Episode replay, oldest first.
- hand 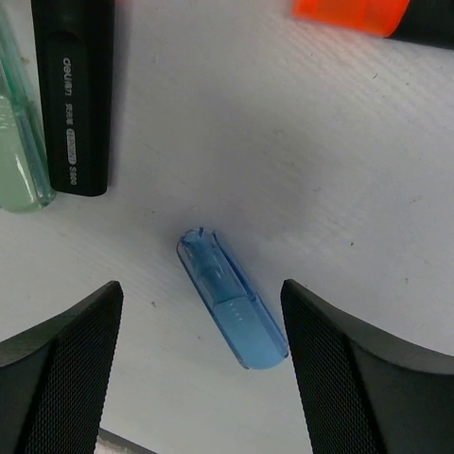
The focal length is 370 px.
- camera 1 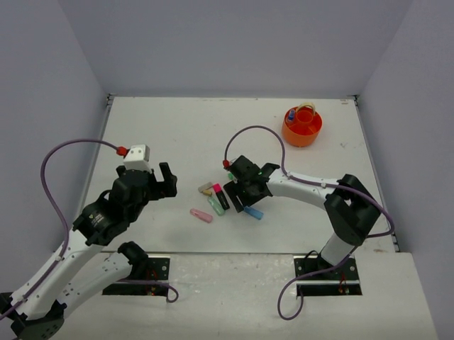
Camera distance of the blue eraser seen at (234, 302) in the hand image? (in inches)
6.7 in
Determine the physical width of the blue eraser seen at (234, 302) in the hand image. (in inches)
0.9 in
